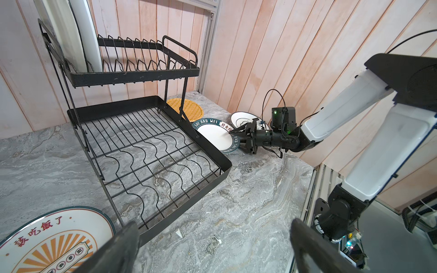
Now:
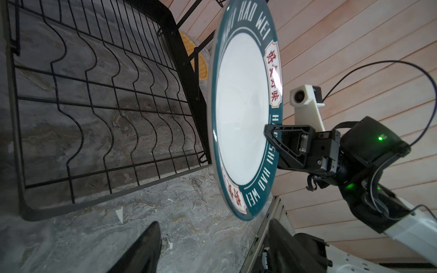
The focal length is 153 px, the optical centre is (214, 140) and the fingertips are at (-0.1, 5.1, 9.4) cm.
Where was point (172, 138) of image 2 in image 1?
[192, 173]
